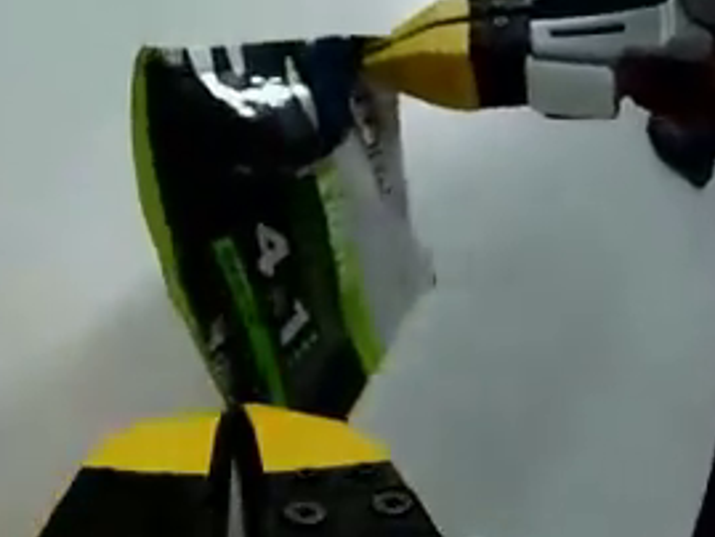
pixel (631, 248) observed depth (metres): 0.352
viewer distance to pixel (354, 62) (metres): 0.204
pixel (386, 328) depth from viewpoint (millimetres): 215
